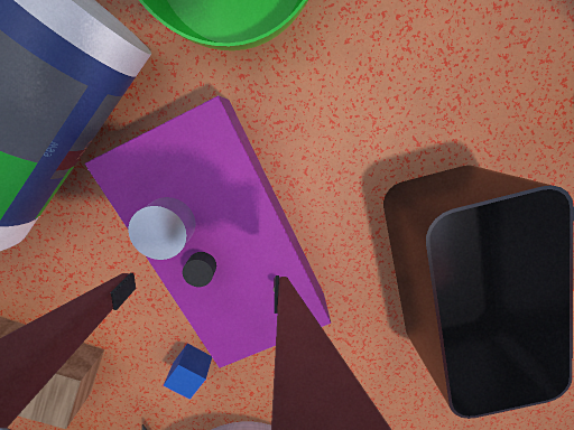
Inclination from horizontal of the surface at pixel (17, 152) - 42°
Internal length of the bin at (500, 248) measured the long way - 13.8 centimeters
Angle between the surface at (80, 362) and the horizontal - 90°
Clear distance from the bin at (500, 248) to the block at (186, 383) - 16.2 centimeters
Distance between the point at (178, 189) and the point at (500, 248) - 22.4 centimeters
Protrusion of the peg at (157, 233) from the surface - 1.9 centimeters
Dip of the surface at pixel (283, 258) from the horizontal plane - 0°
